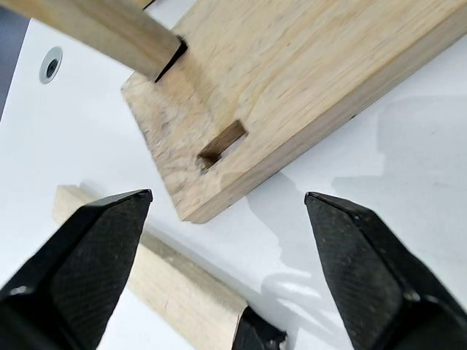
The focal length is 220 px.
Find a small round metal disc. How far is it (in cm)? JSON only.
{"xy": [52, 60], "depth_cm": 31.3}
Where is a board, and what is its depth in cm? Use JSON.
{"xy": [271, 74], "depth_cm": 12.2}
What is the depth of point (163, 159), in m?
0.153
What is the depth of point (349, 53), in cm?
10.5
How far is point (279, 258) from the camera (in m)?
0.134
